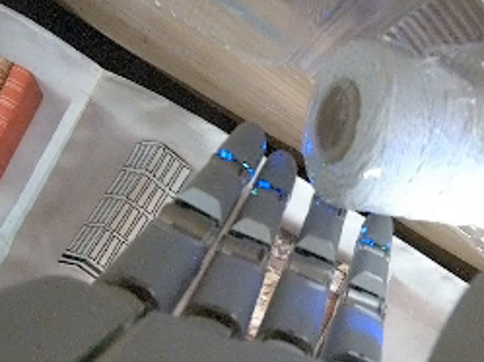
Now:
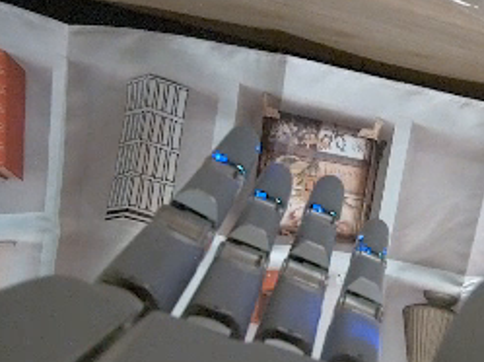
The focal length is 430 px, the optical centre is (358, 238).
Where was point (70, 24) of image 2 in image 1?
[107, 70]
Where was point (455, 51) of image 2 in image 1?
[449, 233]
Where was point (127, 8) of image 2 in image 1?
[165, 76]
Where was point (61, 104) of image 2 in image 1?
[65, 135]
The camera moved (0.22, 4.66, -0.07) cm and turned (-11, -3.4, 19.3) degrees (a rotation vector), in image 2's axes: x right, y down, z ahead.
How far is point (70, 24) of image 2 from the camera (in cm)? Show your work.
Match in image 1: (107, 70)
Lens distortion: small, but non-square pixels can throw off triangulation
Depth ≈ 44.4 cm
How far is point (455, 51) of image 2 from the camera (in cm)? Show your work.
Match in image 1: (449, 233)
Lens distortion: small, but non-square pixels can throw off triangulation
Depth ≈ 40.4 cm
